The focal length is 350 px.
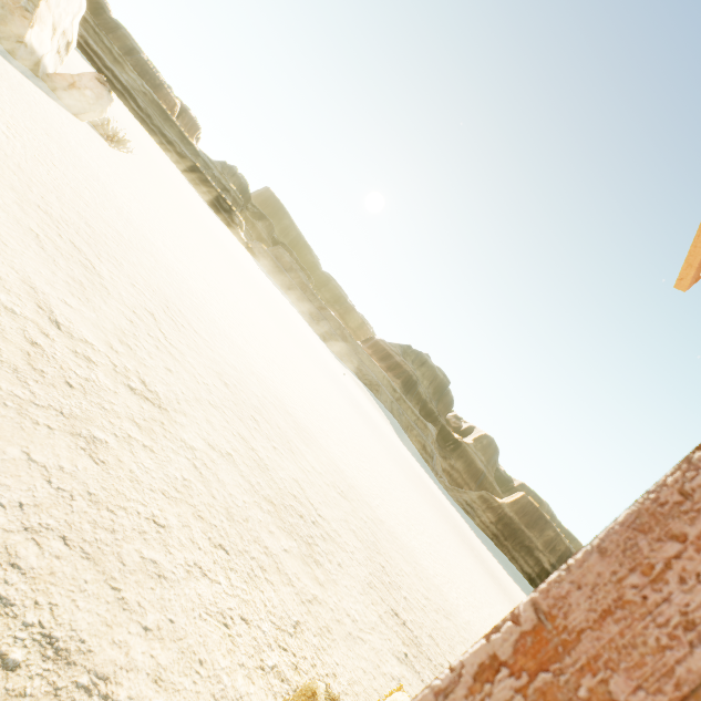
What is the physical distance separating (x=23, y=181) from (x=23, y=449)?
510 cm

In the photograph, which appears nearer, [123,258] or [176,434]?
[176,434]

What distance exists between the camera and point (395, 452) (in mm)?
34721

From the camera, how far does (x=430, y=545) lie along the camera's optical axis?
1309cm

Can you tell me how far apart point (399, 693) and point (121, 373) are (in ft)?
12.4

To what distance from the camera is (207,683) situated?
2213mm

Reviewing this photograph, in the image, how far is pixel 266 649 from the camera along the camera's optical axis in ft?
9.26

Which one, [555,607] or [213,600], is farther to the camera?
[213,600]

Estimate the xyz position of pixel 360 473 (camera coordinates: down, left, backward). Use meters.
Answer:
(3.98, -0.31, -11.44)

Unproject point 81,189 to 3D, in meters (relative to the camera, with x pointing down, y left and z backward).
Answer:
(-3.35, 5.62, -7.37)

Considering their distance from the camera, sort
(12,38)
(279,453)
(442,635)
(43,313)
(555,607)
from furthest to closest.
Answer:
1. (12,38)
2. (442,635)
3. (279,453)
4. (43,313)
5. (555,607)

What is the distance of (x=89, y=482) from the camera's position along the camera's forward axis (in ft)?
8.25

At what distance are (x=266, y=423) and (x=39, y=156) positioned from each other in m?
6.54

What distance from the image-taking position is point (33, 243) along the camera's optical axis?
421cm

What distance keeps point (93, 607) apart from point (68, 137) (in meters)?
12.4

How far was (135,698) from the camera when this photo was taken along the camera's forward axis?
183cm

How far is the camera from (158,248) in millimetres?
9634

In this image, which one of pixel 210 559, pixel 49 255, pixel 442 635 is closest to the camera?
pixel 210 559

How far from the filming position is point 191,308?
812 centimetres

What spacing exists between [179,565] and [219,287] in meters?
12.6

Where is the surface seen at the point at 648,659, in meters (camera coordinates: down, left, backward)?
(0.32, -0.31, -0.36)

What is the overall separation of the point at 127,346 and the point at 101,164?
10.2 meters
